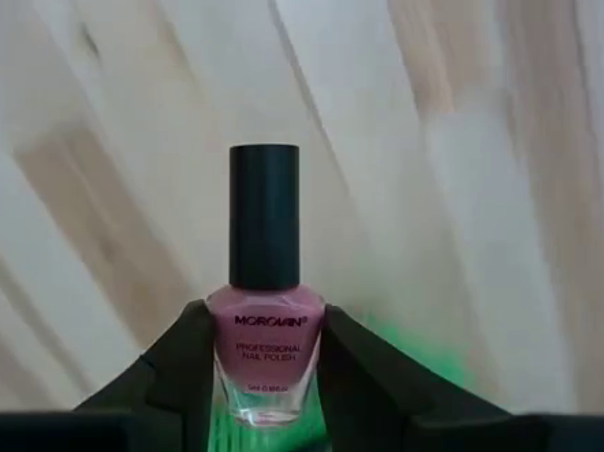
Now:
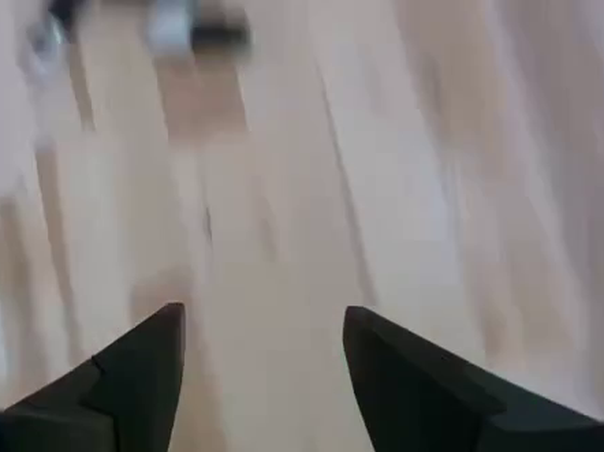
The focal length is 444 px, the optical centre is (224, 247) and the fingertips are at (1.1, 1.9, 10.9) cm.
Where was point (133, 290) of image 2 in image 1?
[21, 153]
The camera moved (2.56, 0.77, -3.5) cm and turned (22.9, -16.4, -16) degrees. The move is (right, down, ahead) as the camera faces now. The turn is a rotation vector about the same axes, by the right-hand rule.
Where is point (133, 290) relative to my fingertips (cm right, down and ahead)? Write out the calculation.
In image 1: (21, 153)
Lens distortion: small
With the camera's turn undone = (21, 153) rotated by (-22.9, 16.4, 16) degrees = (169, 301)
Parallax in x = 169 - 133 = 36 px
Pixels from centre = 169 - 224 = -55 px
Depth = (focal length · move right - pixels from centre · move ahead) / parallax = (444 · 2.56 - (-55) · (-3.5)) / 36 = (1136.64 - 192.5) / 36 = 944.14 / 36 = 26.2 cm
Right of the camera = (x - centre x) · depth / focal length = (133 - 224) · 26.2 / 444 = -5.4 cm
Down from the camera = (y - centre y) · depth / focal length = (290 - 247) · 26.2 / 444 = 2.5 cm
From the fingertips = (right, down, depth) - fingertips = (-5.4, 2.5, 26.2) - (1.1, 1.9, 10.9) = (-6.5, 0.6, 15.3) cm
Is that point where the fingertips would close? no
